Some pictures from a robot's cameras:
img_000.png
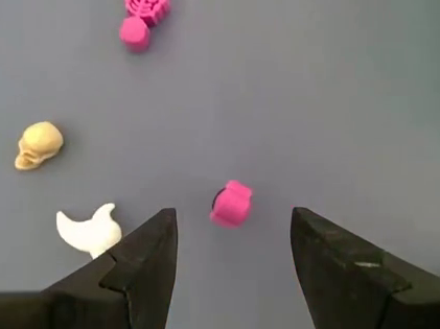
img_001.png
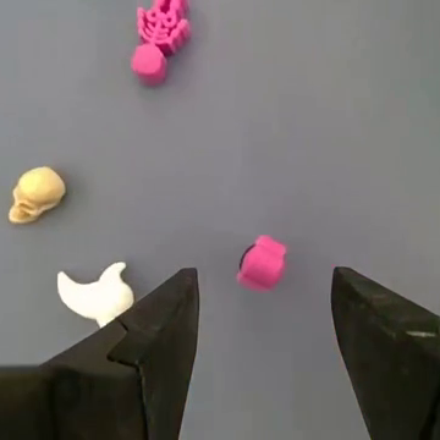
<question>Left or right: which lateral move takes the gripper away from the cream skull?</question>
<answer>Right</answer>
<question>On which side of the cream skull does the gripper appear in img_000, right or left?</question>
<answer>Right</answer>
